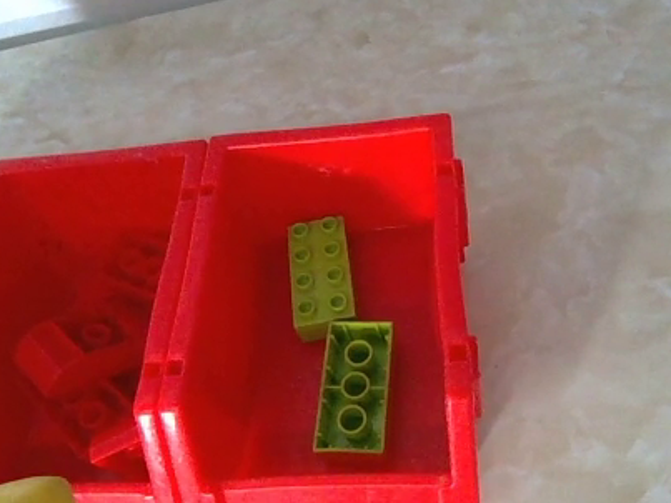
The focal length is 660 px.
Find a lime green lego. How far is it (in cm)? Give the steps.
Position in the image: (352, 415)
Opposite edges: (348, 452), (359, 321)
Apparent size = √((359 - 348)² + (452 - 321)²) = 131 px
True size ≈ 6.2 cm
Distance = focal length · true size / apparent size = 660 · 6.2 / 131 = 31.2 cm
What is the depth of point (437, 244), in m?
0.273
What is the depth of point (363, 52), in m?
0.457
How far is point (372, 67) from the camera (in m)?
0.448
